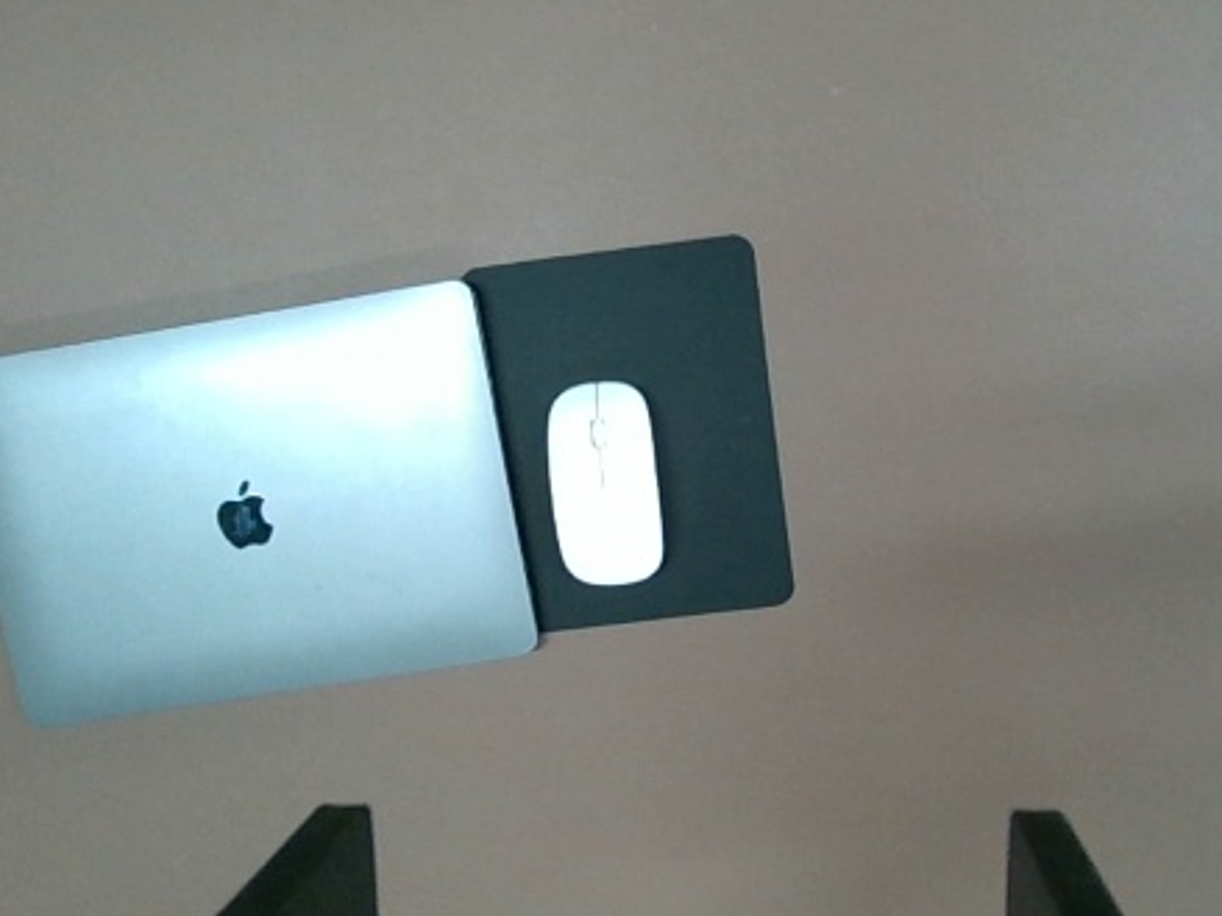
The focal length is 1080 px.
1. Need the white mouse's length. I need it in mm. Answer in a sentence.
I'd guess 114 mm.
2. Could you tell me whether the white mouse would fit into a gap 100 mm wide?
Yes.
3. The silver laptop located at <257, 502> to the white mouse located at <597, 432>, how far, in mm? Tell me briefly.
About 195 mm.
